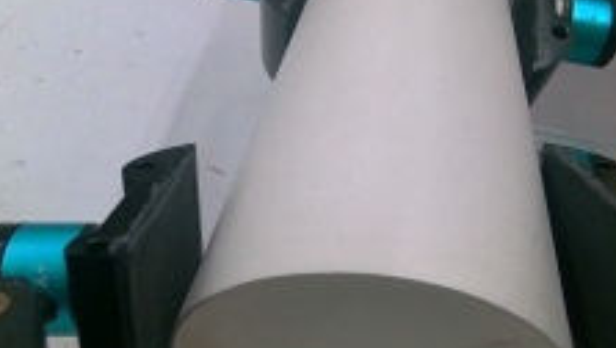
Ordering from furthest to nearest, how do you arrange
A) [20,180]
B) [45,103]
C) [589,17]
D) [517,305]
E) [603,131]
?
[603,131], [45,103], [20,180], [589,17], [517,305]

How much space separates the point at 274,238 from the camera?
0.07 metres

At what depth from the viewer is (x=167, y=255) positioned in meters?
0.09

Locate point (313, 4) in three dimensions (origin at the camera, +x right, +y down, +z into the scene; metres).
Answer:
(0.001, -0.036, 0.126)

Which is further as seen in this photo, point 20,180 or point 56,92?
point 56,92

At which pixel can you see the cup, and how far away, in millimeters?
[393, 252], 69 millimeters

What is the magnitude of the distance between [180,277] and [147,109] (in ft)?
0.65

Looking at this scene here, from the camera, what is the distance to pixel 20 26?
0.31 meters

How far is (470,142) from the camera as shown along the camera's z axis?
3.33 inches

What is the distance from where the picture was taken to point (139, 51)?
306 millimetres

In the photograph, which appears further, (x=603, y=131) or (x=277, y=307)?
(x=603, y=131)

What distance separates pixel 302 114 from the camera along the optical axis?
0.09m

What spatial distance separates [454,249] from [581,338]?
0.03 metres

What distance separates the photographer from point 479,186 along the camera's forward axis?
7.9 cm

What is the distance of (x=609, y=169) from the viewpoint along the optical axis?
3.63 inches

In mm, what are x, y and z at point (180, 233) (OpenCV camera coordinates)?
(-20, 9, 93)

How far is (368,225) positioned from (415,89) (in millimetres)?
27

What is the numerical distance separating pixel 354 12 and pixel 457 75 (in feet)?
0.08
